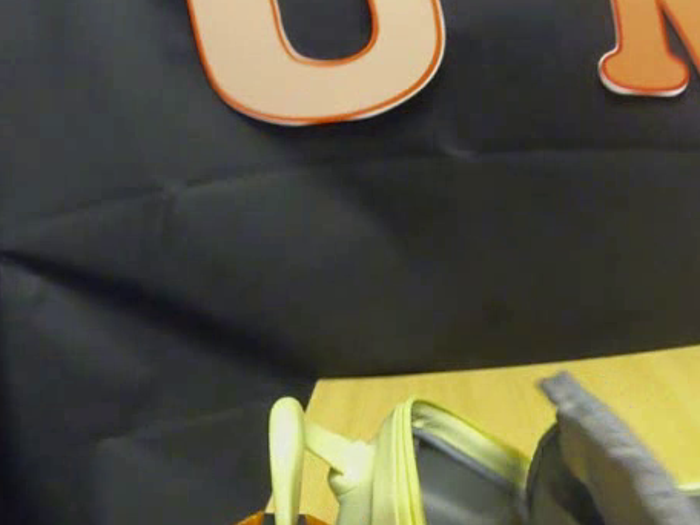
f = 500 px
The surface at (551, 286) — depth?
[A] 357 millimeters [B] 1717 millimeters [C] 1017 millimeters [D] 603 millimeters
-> D
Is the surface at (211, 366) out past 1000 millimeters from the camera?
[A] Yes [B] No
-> B
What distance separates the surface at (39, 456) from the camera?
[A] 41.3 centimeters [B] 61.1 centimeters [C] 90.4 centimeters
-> B
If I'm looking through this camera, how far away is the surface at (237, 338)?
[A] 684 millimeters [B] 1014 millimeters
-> A
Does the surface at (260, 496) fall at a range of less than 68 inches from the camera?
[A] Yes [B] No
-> A
